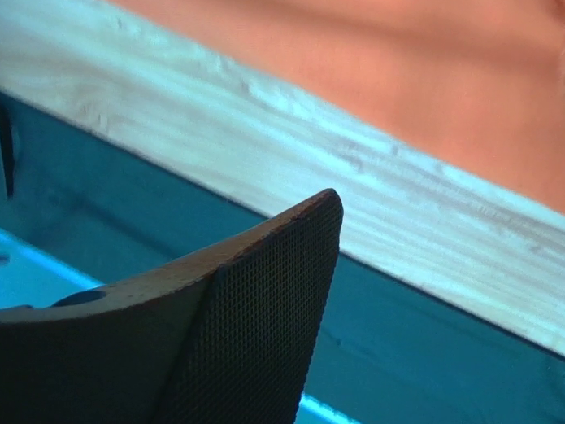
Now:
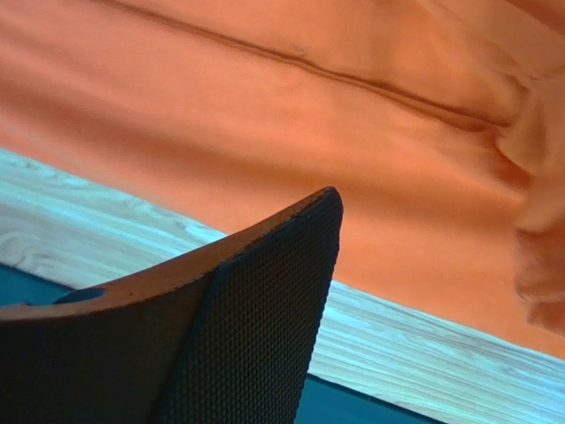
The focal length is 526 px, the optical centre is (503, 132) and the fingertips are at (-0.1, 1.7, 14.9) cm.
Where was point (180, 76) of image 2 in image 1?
out of view
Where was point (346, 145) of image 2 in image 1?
out of view
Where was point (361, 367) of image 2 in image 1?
[393, 243]
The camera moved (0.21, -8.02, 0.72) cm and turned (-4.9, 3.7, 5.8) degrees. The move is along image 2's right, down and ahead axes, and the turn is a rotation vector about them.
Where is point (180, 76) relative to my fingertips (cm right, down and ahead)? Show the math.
Same point in image 1: out of view, so can't triangulate
Depth by eye ~ 22.0 cm
Right of the camera = (x - centre x) * depth / focal length = (180 - 503) * 22.0 / 526 = -13.5 cm
Down from the camera = (y - centre y) * depth / focal length = (76 - 132) * 22.0 / 526 = -2.3 cm
From the fingertips = (right, down, depth) - fingertips = (-13.5, -2.3, 22.0) - (-0.1, 1.7, 14.9) = (-13.4, -4.0, 7.1) cm
Between the fingers? no
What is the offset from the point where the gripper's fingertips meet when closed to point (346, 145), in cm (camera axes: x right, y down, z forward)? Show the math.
Same point in image 1: out of view, so can't triangulate
Depth by eye ~ 21.5 cm
Right of the camera = (x - centre x) * depth / focal length = (346 - 503) * 21.5 / 526 = -6.4 cm
Down from the camera = (y - centre y) * depth / focal length = (145 - 132) * 21.5 / 526 = 0.5 cm
From the fingertips = (right, down, depth) - fingertips = (-6.4, 0.5, 21.5) - (-0.1, 1.7, 14.9) = (-6.3, -1.2, 6.6) cm
Between the fingers? no
